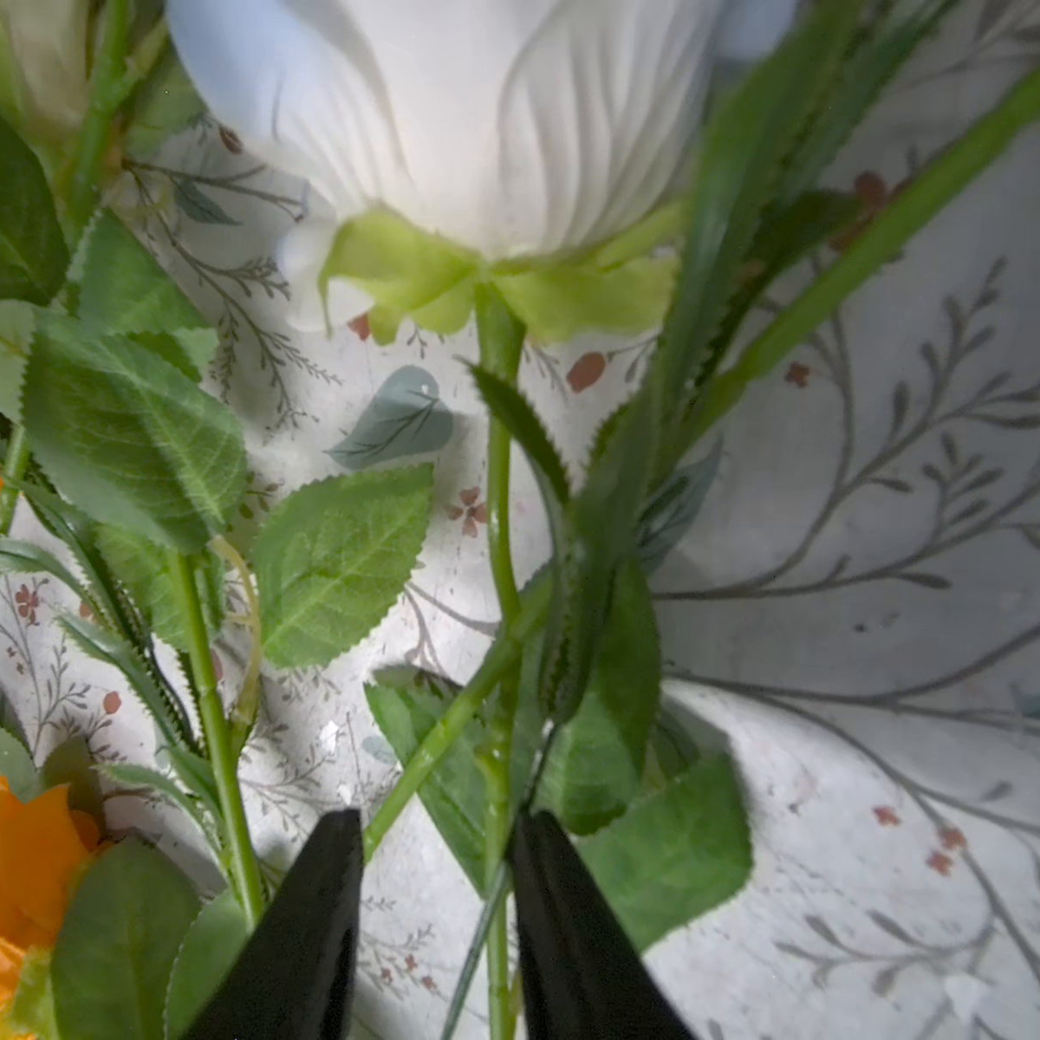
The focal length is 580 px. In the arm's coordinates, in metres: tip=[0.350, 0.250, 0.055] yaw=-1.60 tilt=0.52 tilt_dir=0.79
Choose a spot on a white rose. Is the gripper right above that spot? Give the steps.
White rose: at (447, 118)
Where the gripper would land: (522, 758)
Gap right in the picture ≈ -0.001 m
Gap up in the picture ≈ 0.098 m
Picture right, in the arm's axes = (cos(yaw), sin(yaw)) = (cos(-1.60), sin(-1.60)) = (-0.029, -1.000)
Picture up, in the arm's axes = (-sin(yaw), cos(yaw)) = (1.000, -0.029)
Move = gap right × picture right + gap up × picture up = -0.001 × (-0.029, -1.000) + 0.098 × (1.000, -0.029) = (0.098, -0.002) m
Target = tip + move = (0.350, 0.250) + (0.098, -0.002) = (0.448, 0.248) m
Length of the move = √(0.098² + (-0.002)²) = 0.098 m
Lined up (within 0.02 m)? 0.098 ≥ 0.02, so no
